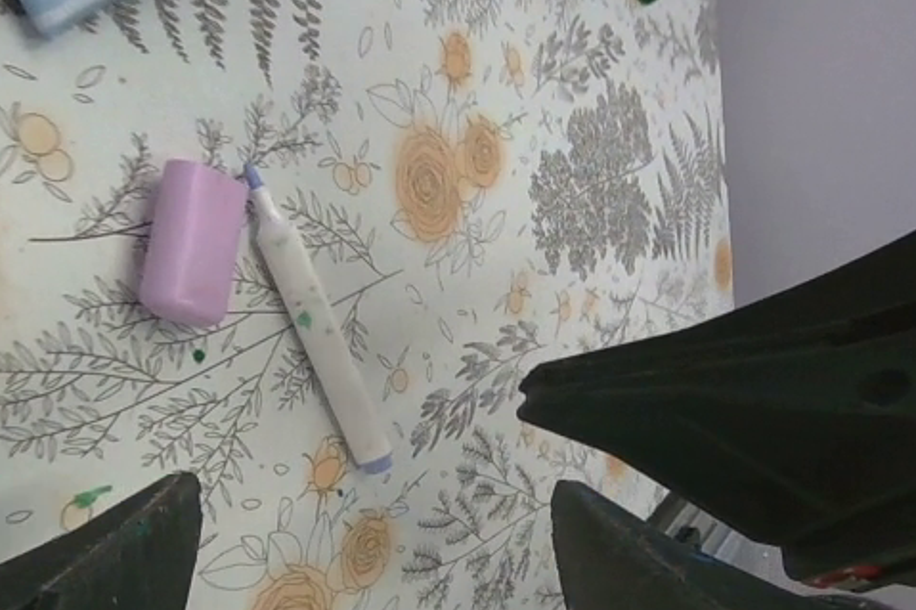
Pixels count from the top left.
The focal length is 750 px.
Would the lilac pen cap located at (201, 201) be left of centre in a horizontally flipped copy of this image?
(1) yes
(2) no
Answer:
(2)
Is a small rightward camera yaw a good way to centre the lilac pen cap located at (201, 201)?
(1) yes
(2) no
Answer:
(2)
